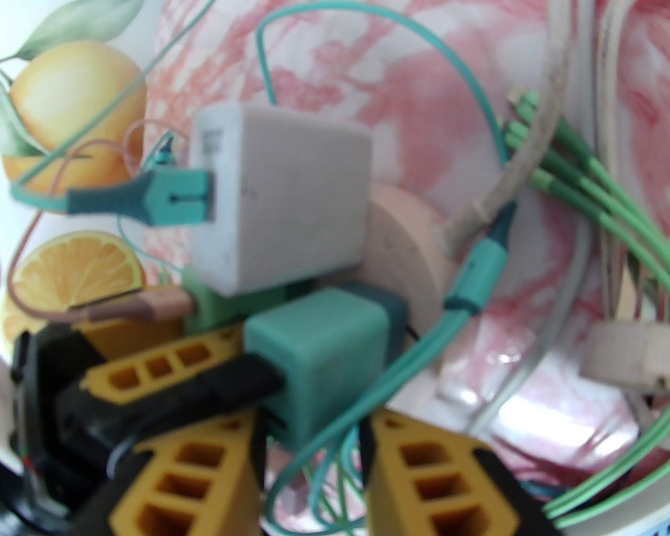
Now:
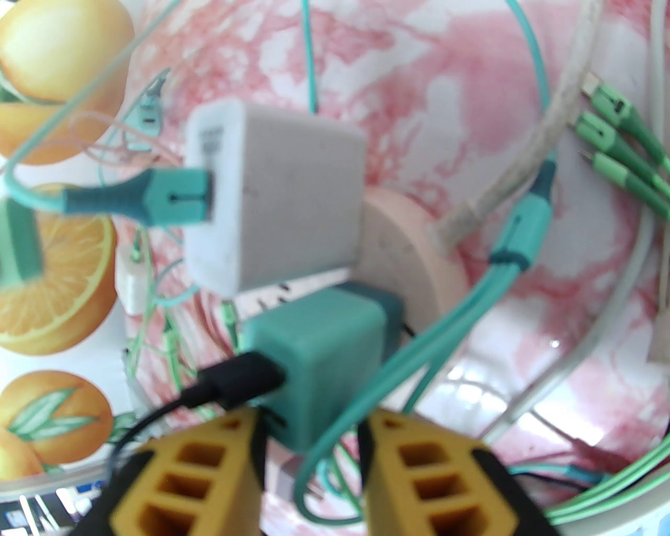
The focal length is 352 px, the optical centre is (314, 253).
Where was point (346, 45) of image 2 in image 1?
[306, 102]
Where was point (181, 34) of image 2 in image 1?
[183, 93]
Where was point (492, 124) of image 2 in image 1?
[424, 161]
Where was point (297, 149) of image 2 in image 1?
moved
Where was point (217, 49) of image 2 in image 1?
hidden
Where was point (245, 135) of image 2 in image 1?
moved
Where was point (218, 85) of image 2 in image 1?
hidden
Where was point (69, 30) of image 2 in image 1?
[85, 86]
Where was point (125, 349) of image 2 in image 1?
hidden
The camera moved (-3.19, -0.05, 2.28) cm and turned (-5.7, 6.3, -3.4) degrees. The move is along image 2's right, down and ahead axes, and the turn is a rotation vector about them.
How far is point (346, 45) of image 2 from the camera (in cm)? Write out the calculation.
Same point in image 1: (306, 102)
Lens distortion: too large to triangulate
Depth ≈ 14.0 cm
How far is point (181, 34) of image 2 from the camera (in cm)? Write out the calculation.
Same point in image 1: (183, 93)
Lens distortion: too large to triangulate
Depth ≈ 24.8 cm
